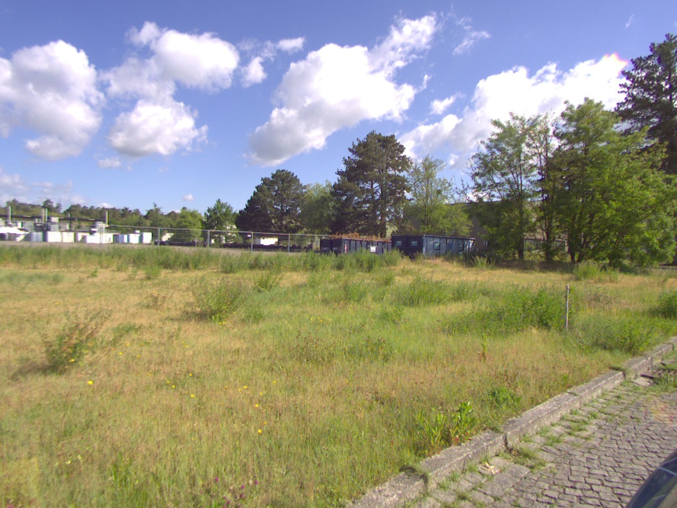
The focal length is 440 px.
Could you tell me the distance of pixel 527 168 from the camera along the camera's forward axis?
31888 millimetres

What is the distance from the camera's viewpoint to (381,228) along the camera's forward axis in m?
65.6

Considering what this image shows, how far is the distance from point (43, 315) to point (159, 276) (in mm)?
6761

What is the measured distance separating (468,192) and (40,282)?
26.0 m

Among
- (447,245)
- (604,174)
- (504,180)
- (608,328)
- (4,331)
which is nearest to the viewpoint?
(4,331)

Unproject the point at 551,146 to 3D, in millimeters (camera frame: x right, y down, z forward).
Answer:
(14006, -6835, 29656)

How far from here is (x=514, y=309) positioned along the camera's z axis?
24.3ft

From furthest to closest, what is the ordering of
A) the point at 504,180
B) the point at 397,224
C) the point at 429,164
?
the point at 397,224
the point at 429,164
the point at 504,180

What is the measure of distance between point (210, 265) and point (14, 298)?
8169 mm

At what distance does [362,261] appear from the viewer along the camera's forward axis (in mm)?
21028

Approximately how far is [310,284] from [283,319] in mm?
5698

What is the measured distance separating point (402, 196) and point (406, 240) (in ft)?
159

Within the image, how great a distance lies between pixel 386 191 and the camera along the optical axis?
217 ft

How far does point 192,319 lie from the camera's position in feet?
24.9

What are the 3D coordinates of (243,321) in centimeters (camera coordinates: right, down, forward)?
(-169, 116, 776)

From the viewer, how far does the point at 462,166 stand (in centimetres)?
3224

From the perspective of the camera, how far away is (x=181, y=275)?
1531 cm

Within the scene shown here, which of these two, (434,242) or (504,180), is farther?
(504,180)

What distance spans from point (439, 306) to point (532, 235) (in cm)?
2186

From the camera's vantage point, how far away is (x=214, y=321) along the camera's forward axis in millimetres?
7527

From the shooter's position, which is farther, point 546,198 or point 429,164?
point 429,164

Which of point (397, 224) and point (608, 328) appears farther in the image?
point (397, 224)

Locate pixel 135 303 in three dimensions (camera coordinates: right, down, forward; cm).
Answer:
(-433, 102, 921)
